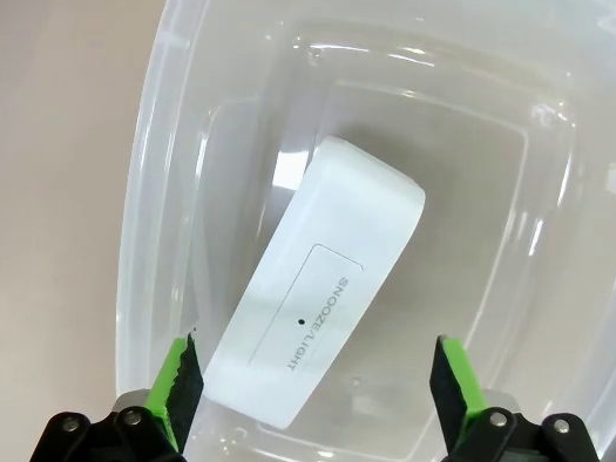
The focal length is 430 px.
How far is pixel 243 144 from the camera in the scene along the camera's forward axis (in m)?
0.213

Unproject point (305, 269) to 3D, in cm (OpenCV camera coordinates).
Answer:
(-0.1, 1.4, 16.1)

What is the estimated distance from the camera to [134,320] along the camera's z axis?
15.4 cm

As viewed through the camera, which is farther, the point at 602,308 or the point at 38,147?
the point at 38,147

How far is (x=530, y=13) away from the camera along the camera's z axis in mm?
127

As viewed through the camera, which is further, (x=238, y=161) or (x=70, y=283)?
(x=70, y=283)

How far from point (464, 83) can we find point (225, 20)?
0.130 metres

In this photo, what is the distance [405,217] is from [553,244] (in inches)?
4.86

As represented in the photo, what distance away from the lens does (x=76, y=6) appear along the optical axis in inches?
8.52

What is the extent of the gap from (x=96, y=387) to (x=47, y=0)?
0.288 metres

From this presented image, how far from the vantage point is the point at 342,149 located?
0.152m

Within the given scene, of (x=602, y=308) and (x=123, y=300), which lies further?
(x=602, y=308)

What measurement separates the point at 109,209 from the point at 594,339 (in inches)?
12.63

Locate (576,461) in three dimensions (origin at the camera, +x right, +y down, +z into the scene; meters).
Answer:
(0.059, 0.050, 0.071)

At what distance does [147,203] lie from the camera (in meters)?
0.140

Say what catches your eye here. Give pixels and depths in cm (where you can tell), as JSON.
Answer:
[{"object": "clock", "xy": [317, 308], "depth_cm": 16.6}, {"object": "clear tub", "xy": [153, 230]}]

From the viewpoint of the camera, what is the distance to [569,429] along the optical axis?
8.1 centimetres

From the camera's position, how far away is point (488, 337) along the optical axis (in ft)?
0.780
